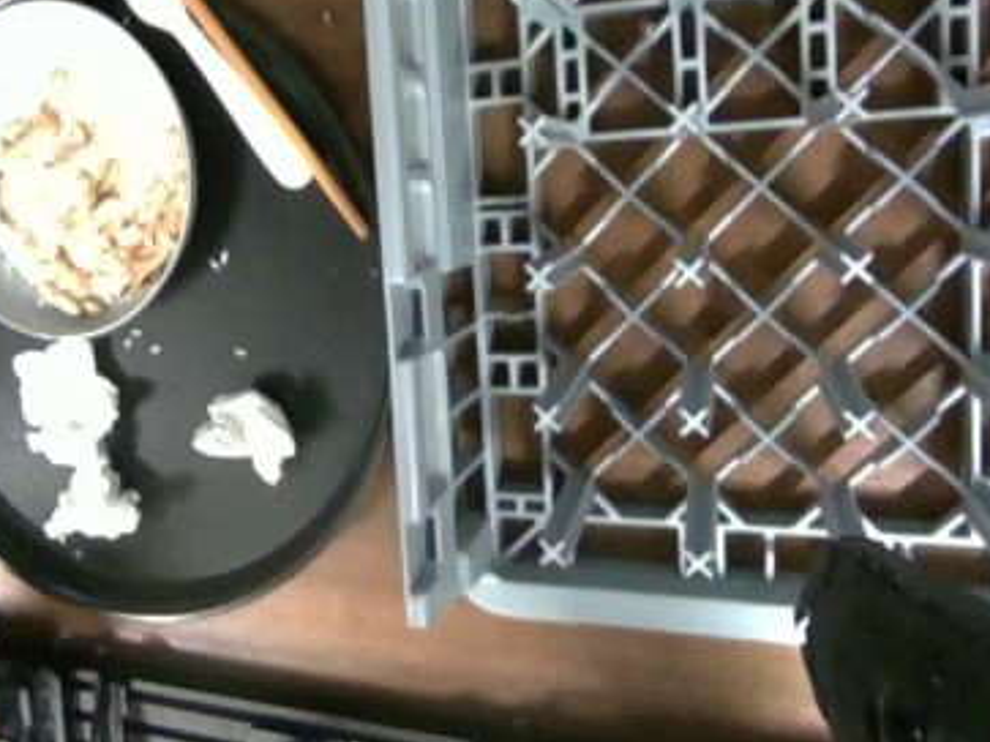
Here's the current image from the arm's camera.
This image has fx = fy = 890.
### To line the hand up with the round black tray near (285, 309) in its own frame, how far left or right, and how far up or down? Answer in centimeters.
Go 6.1cm to the left and 14.8cm down.

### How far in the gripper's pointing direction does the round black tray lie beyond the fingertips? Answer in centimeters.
Around 33.9cm to go.

